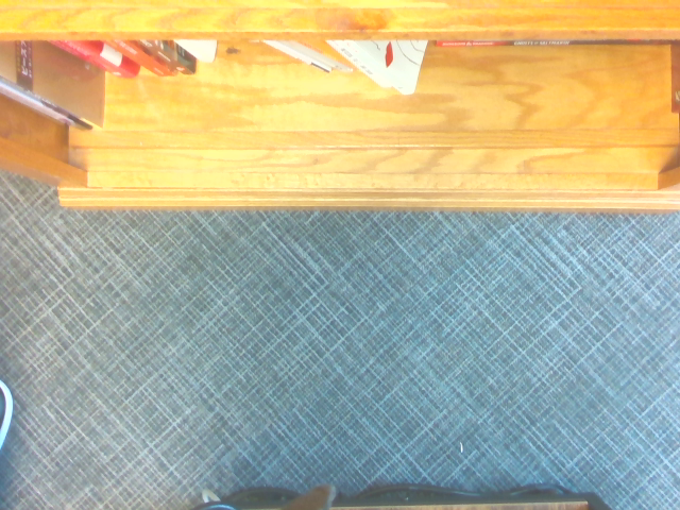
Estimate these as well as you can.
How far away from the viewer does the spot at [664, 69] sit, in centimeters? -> 87.2 cm
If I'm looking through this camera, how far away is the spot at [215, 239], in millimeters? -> 984 mm
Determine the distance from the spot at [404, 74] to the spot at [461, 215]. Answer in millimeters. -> 253 mm
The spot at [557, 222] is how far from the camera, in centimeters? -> 98.4 cm
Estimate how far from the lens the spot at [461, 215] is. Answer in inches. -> 38.7 in
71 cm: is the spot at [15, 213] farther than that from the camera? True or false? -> True
